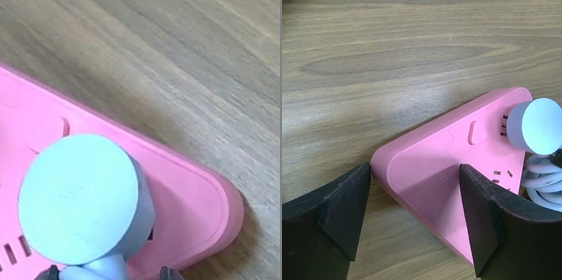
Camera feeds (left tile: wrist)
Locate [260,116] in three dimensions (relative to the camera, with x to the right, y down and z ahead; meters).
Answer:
(0.044, -0.008, 0.201)

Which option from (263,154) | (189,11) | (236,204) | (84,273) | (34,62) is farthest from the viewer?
(34,62)

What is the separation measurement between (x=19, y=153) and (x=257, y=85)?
90mm

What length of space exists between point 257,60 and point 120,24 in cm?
6.2

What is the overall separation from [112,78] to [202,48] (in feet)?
0.128

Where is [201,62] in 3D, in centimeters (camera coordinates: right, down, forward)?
(2.4, -3.0, 21.6)

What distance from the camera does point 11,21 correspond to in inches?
10.23

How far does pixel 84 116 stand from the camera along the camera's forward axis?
180 millimetres

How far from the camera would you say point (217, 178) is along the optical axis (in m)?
0.166

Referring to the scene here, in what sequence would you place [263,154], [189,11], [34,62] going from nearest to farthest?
[263,154] → [189,11] → [34,62]

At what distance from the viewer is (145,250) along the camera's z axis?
0.550 feet

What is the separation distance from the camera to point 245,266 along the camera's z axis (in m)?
0.186

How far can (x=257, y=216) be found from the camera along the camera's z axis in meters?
0.190

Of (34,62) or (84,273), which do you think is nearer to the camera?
(84,273)

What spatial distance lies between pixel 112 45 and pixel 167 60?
27 millimetres

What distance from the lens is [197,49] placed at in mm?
218

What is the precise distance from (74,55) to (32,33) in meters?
0.027

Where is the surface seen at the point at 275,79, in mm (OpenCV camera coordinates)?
(49, -22, 203)

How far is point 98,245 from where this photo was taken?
5.39 inches

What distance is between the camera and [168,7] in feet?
0.753

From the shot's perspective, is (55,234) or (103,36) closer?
(55,234)

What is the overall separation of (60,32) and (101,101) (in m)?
0.042
